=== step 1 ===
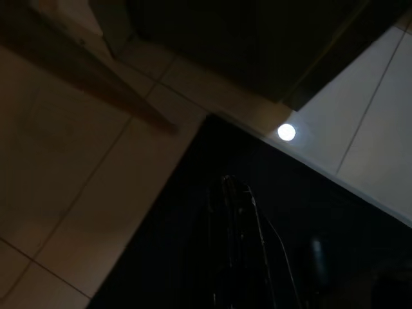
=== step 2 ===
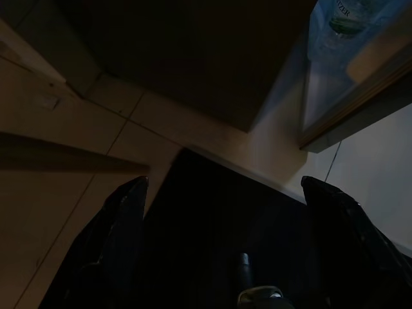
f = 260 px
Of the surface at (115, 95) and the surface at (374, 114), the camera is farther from the surface at (115, 95).
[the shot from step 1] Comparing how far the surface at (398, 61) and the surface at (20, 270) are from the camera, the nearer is the surface at (20, 270).
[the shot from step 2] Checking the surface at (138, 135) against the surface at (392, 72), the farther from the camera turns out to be the surface at (138, 135).
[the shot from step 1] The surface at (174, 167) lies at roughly 0.719 m from the camera.
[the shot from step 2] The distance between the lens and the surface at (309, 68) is 0.734 m.
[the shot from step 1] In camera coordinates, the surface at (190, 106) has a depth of 0.764 m.
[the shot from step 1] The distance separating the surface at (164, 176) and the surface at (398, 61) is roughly 0.809 m.
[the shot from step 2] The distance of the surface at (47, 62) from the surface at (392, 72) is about 0.668 m.
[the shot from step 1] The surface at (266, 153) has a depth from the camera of 0.725 m.
